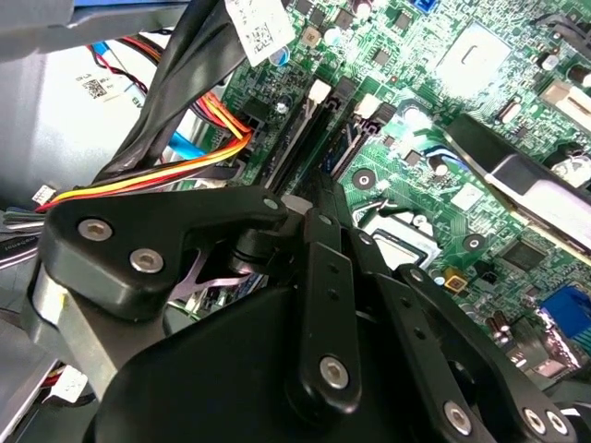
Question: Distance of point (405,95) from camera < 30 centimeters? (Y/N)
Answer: Y

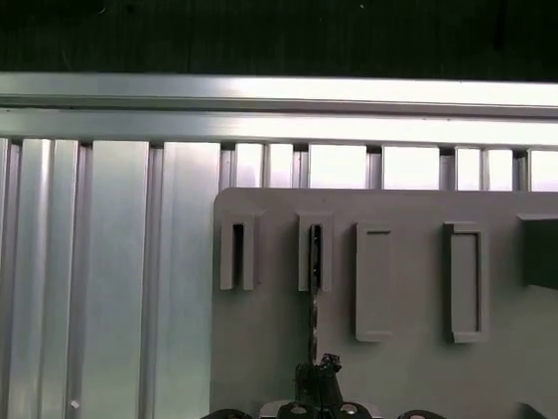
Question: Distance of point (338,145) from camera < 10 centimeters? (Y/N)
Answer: N

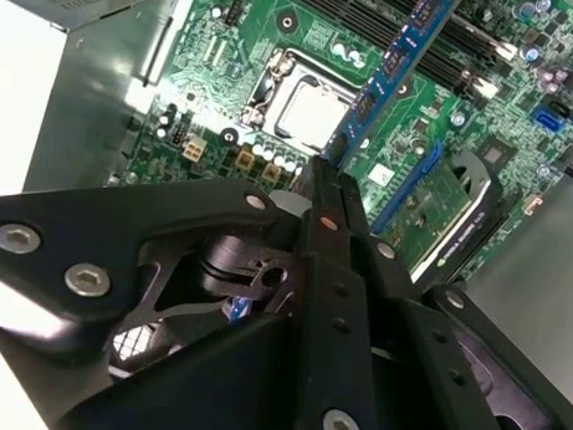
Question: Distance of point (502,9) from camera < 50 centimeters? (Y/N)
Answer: Y

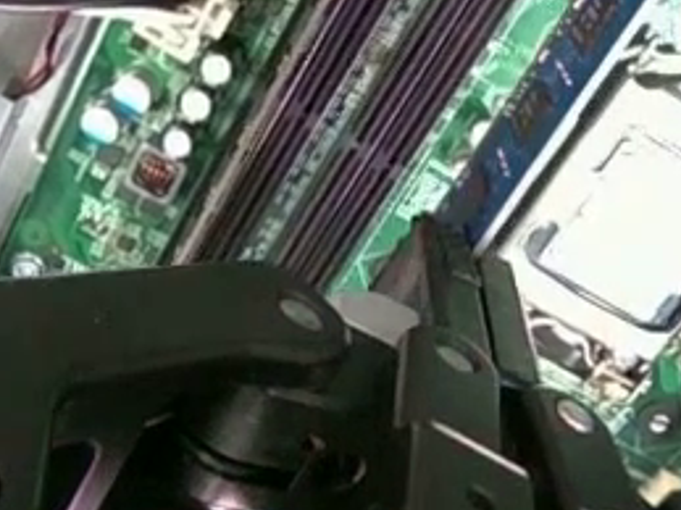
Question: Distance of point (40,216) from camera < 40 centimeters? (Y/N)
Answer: Y

